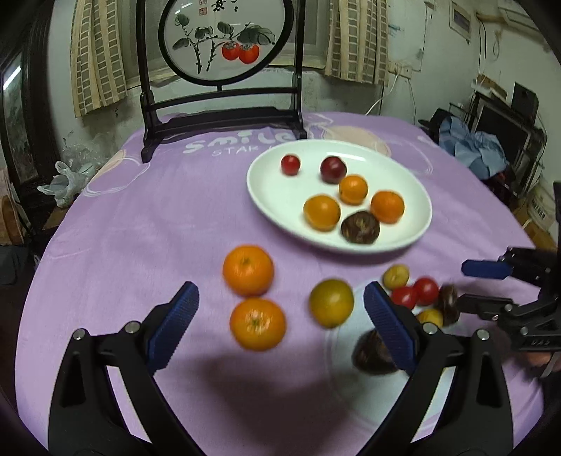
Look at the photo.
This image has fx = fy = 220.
Not the pixel distance, the real one: how far is the dark wooden screen stand at (224, 122) from the purple cloth at (140, 228)? Measure in cm. Digits only. 31.3
Find the distance between the yellow-green fruit at (330, 302) and the camera. Measure in cm. Digits only. 15.3
Roughly how far is the white plate at (266, 196) from point (269, 221) in the actual scene? Measure in cm. Digits only. 3.6
